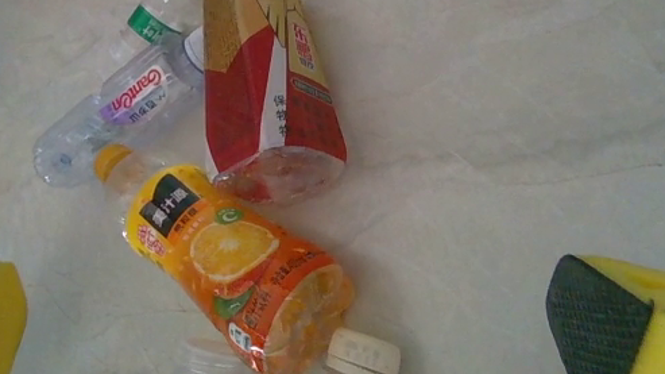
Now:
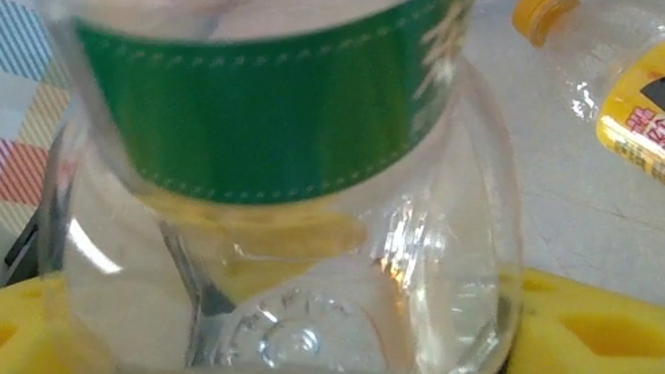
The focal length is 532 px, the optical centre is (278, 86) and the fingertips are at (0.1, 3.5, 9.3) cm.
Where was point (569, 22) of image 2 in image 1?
[120, 171]
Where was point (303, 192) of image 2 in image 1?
out of view
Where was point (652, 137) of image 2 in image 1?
[149, 244]
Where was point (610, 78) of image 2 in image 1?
[129, 207]
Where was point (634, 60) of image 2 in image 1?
[139, 191]
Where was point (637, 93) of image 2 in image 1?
[138, 215]
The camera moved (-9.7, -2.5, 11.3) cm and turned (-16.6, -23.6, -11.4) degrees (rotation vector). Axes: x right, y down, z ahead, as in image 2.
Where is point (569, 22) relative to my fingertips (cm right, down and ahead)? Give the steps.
In image 1: (120, 171)
Lens distortion: small
With the camera's turn undone = (120, 171) rotated by (16.6, 23.6, 11.4) degrees = (346, 4)
Parallax in x = 346 - 569 = -223 px
Pixels from centre = 346 - 278 = 68 px
Depth = (focal length * move right - pixels from centre * move ahead) / parallax = (532 * (-9.7) - 68 * 11.3) / (-223) = (-5160.4 - 768.4) / (-223) = -5928.8 / (-223) = 26.6 cm
Right of the camera: about 14.7 cm
Down from the camera: about -3.3 cm
Offset = (right, down, depth) - fingertips = (14.7, -3.3, 26.6) - (0.1, 3.5, 9.3) = (14.6, -6.8, 17.3) cm
If I closed now, would that point be between the fingertips? no
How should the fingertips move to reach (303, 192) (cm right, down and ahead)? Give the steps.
In image 1: out of view, so can't triangulate
Depth: about 6.7 cm
Right of the camera = (x - centre x) * depth / focal length = (303 - 278) * 6.7 / 532 = 0.3 cm
Down from the camera = (y - centre y) * depth / focal length = (192 - 86) * 6.7 / 532 = 1.3 cm
Offset = (right, down, depth) - fingertips = (0.3, 1.3, 6.7) - (0.1, 3.5, 9.3) = (0.2, -2.2, -2.6) cm
If I closed now, would that point be between the fingertips? no
